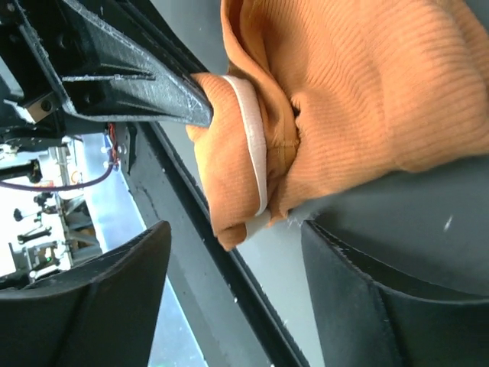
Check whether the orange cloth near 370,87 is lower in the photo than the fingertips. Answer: no
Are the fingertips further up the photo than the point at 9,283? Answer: yes
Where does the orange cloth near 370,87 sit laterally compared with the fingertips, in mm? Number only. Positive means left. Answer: -43
